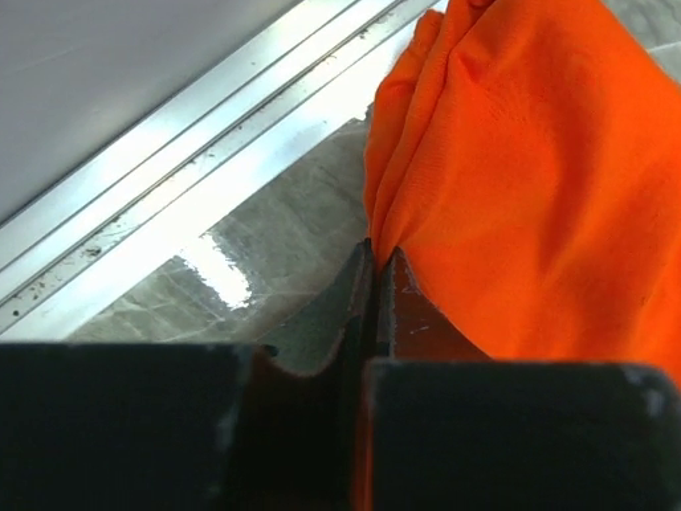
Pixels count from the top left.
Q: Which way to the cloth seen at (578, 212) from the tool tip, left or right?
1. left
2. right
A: 2
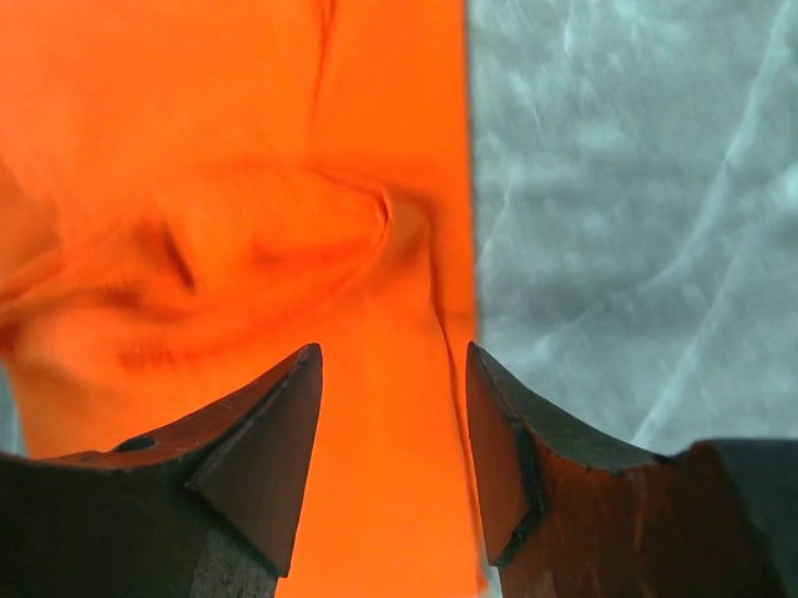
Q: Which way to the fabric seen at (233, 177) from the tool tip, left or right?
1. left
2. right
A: 1
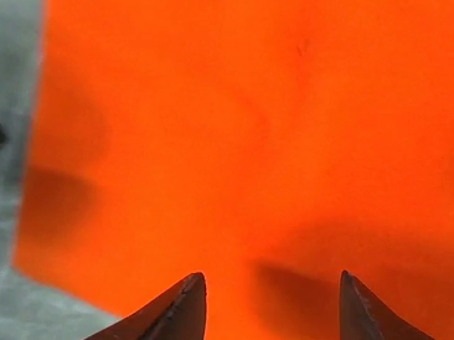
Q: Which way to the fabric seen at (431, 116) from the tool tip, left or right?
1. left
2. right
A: 2
